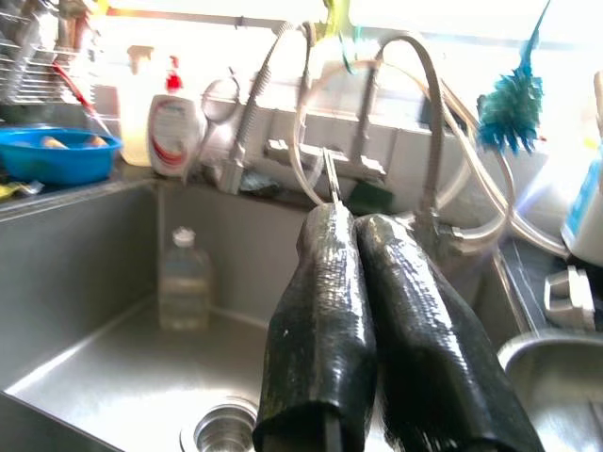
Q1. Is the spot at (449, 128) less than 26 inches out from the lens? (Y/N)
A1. Y

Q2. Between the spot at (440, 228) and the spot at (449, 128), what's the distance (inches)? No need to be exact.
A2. approximately 5 inches

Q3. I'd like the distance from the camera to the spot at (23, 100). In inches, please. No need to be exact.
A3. approximately 23 inches

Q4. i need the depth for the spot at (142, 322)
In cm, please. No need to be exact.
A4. approximately 61 centimeters

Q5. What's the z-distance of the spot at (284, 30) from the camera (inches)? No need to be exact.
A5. approximately 16 inches

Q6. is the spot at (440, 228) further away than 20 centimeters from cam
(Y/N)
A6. Y

